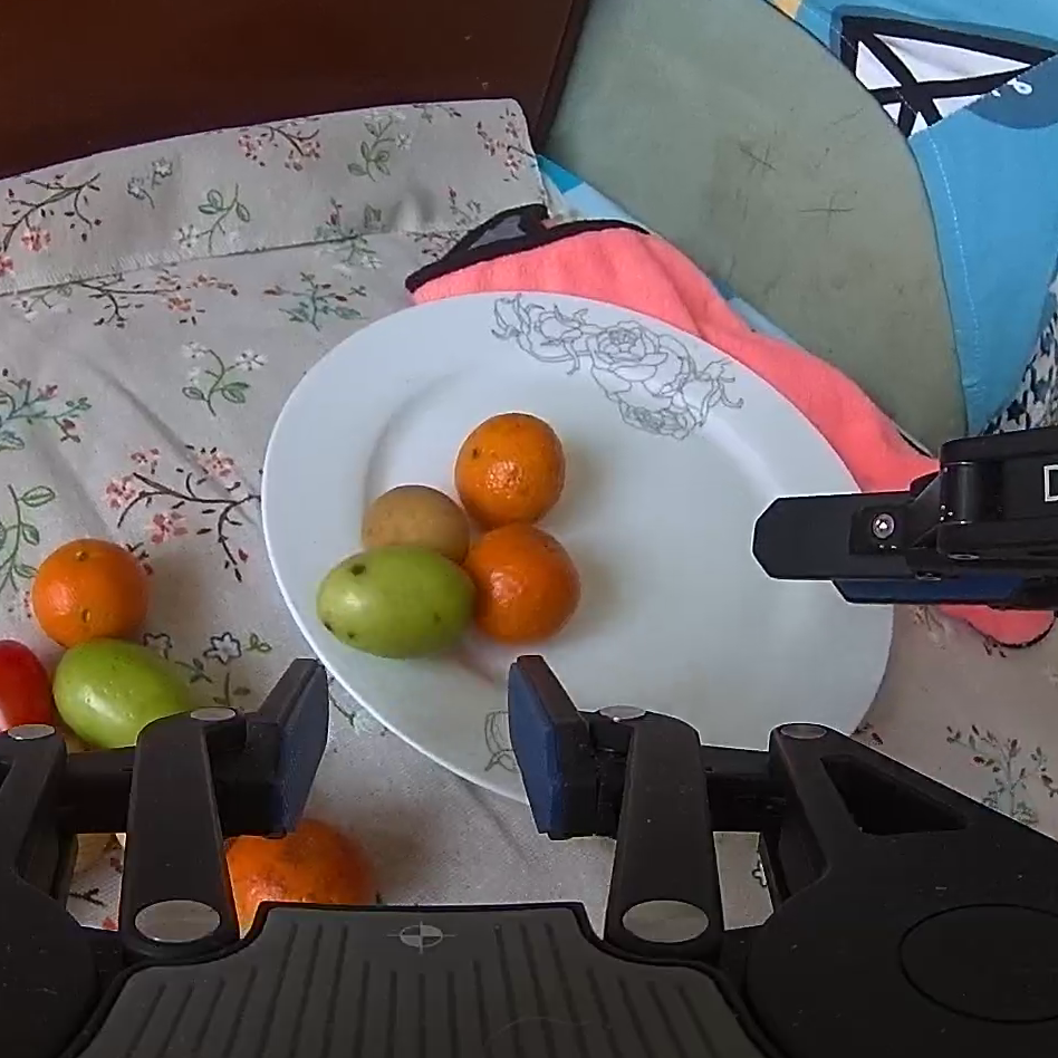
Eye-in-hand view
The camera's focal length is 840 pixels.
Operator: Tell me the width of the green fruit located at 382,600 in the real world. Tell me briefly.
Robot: Best guess: 27 mm.
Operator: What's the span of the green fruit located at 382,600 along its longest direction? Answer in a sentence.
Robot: It comes to about 38 mm.
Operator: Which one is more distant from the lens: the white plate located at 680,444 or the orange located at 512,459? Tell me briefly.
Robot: Probably the white plate.
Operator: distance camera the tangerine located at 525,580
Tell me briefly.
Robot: 208 mm.
